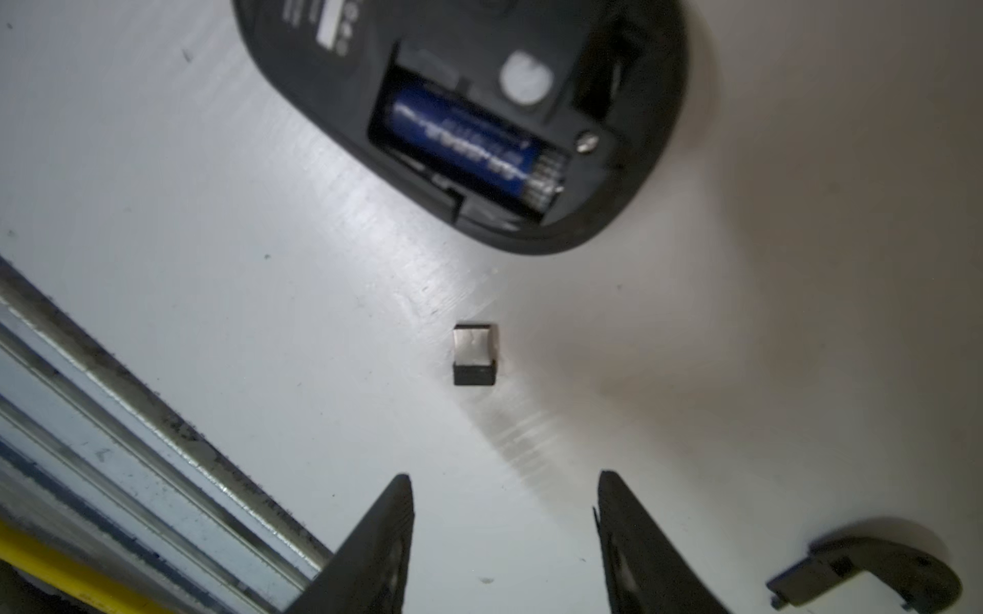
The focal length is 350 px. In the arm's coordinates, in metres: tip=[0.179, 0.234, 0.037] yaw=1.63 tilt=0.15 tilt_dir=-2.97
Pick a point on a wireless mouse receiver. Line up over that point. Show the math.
Wireless mouse receiver: pixel (475, 353)
Spot straight below the gripper: (497, 420)
Gap right in the image ≈ -0.007 m
Gap up in the image ≈ 0.028 m
Image right, in the arm's axes = (cos(yaw), sin(yaw)) = (cos(1.63), sin(1.63)) = (-0.059, 0.998)
Image up, in the arm's axes = (-sin(yaw), cos(yaw)) = (-0.998, -0.059)
Move = gap right × image right + gap up × image up = -0.007 × (-0.059, 0.998) + 0.028 × (-0.998, -0.059) = (-0.028, -0.009) m
Goal = tip + move = (0.179, 0.234) + (-0.028, -0.009) = (0.151, 0.225) m
Length of the move = √((-0.028)² + (-0.009)²) = 0.029 m
Lined up to begin with (within 0.02 m)? 0.029 ≥ 0.02, so no
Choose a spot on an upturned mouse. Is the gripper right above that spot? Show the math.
Upturned mouse: pixel (297, 80)
Spot straight below the gripper: (497, 420)
Gap right in the image ≈ -0.045 m
Gap up in the image ≈ 0.098 m
Image right, in the arm's axes = (cos(yaw), sin(yaw)) = (cos(1.63), sin(1.63)) = (-0.059, 0.998)
Image up, in the arm's axes = (-sin(yaw), cos(yaw)) = (-0.998, -0.059)
Move = gap right × image right + gap up × image up = -0.045 × (-0.059, 0.998) + 0.098 × (-0.998, -0.059) = (-0.095, -0.051) m
Goal = tip + move = (0.179, 0.234) + (-0.095, -0.051) = (0.084, 0.183) m
Length of the move = √((-0.095)² + (-0.051)²) = 0.108 m
Lined up (within 0.02 m)? 0.108 ≥ 0.02, so no
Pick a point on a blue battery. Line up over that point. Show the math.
Blue battery: pixel (468, 144)
Spot straight below the gripper: (497, 420)
Gap right in the image ≈ -0.007 m
Gap up in the image ≈ 0.086 m
Image right, in the arm's axes = (cos(yaw), sin(yaw)) = (cos(1.63), sin(1.63)) = (-0.059, 0.998)
Image up, in the arm's axes = (-sin(yaw), cos(yaw)) = (-0.998, -0.059)
Move = gap right × image right + gap up × image up = -0.007 × (-0.059, 0.998) + 0.086 × (-0.998, -0.059) = (-0.085, -0.012) m
Goal = tip + move = (0.179, 0.234) + (-0.085, -0.012) = (0.094, 0.222) m
Length of the move = √((-0.085)² + (-0.012)²) = 0.086 m
Lined up to begin with (within 0.02 m)? 0.086 ≥ 0.02, so no
